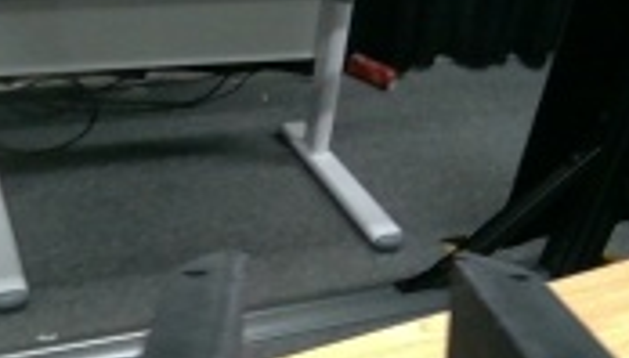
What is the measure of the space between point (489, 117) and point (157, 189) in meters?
1.017

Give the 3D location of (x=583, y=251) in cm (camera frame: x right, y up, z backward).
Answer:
(49.6, -13.6, -147.4)

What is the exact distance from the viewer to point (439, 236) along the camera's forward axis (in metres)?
1.710

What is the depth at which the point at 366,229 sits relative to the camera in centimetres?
162.0

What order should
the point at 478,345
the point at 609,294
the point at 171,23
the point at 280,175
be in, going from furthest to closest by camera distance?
1. the point at 280,175
2. the point at 171,23
3. the point at 609,294
4. the point at 478,345

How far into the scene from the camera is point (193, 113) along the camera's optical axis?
1.991 meters

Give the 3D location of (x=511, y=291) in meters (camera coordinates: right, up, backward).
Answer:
(0.023, -0.014, -0.094)

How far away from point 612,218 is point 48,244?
1.048 meters

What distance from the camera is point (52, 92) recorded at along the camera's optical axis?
198.4 cm

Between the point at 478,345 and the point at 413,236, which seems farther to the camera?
the point at 413,236

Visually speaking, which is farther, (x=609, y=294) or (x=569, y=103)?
(x=569, y=103)

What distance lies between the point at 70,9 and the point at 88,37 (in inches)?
2.69

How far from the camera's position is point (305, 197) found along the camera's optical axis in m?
1.740

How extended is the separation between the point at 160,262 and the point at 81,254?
15.0cm

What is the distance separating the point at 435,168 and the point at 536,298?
189.3 cm

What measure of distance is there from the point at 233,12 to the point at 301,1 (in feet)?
0.498

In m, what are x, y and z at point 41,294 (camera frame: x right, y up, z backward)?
(-0.482, -0.203, -1.346)

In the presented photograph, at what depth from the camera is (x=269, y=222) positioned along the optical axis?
64.47 inches

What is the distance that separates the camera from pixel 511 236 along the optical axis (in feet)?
4.804

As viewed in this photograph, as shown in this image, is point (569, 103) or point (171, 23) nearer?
point (569, 103)

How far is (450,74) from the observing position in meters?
2.472

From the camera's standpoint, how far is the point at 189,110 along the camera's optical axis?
2.013 m

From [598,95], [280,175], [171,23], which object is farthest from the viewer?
[280,175]
